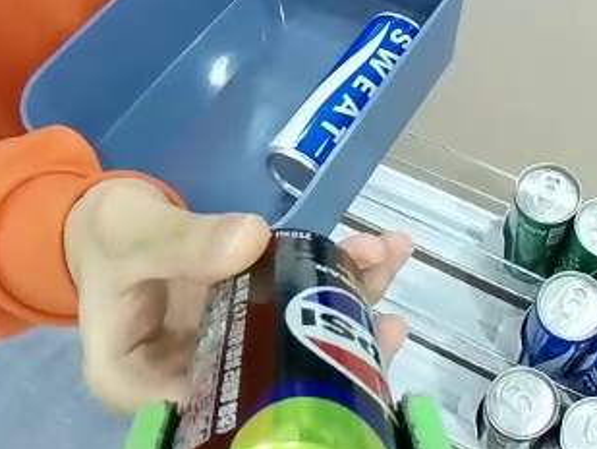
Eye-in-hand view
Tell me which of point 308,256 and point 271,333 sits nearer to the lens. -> Point 271,333.
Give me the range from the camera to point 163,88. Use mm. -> About 502 mm.
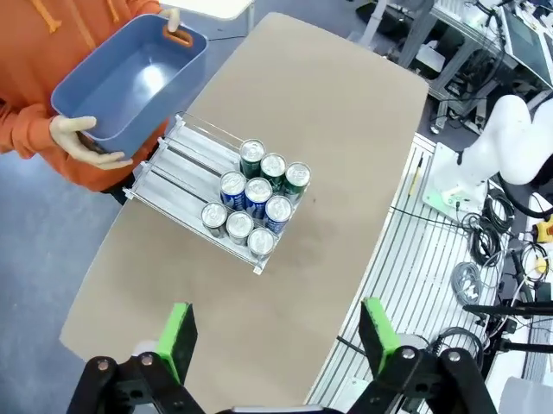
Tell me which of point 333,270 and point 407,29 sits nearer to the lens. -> Point 333,270.
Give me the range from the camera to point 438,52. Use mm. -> About 1838 mm.
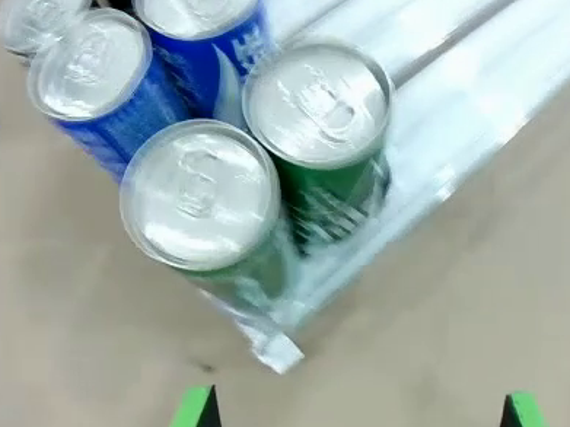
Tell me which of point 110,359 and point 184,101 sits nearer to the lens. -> Point 184,101.
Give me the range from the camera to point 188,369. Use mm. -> About 301 mm.
